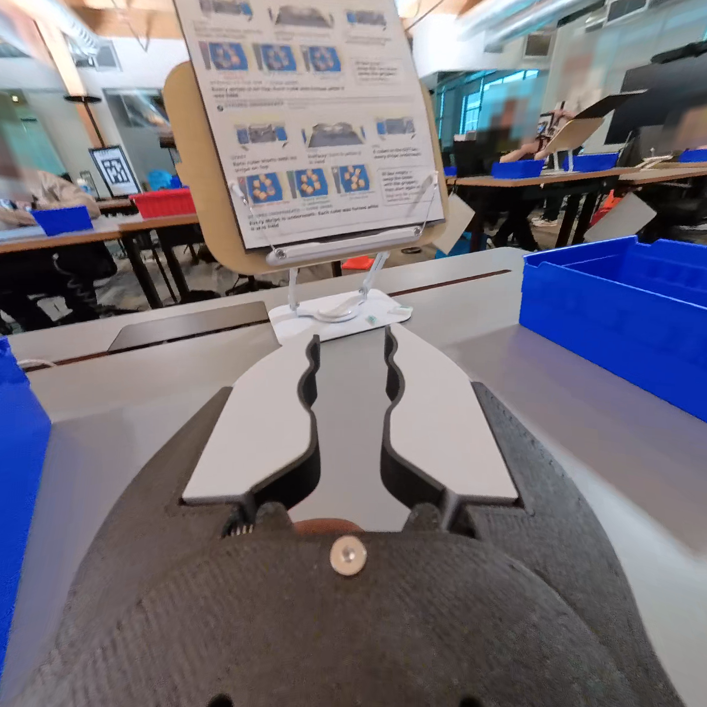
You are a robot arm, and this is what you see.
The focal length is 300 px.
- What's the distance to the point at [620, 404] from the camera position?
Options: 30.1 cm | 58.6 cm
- 30.1 cm
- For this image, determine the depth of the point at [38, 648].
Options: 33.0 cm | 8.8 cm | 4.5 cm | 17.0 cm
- 17.0 cm
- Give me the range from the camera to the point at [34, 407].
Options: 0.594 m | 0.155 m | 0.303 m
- 0.303 m
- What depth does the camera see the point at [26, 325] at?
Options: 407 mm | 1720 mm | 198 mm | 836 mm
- 1720 mm
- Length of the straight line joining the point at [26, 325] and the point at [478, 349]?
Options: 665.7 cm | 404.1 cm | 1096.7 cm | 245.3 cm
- 245.3 cm
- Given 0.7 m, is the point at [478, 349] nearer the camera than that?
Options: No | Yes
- Yes
